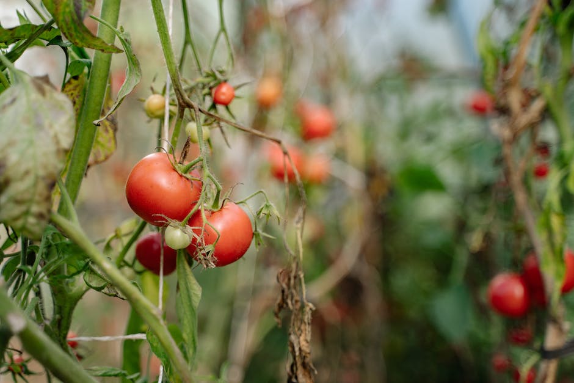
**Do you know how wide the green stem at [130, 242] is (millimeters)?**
6 millimeters.

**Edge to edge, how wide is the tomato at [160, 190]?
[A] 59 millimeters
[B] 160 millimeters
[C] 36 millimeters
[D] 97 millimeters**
A

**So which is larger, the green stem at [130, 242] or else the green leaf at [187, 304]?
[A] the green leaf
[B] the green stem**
A

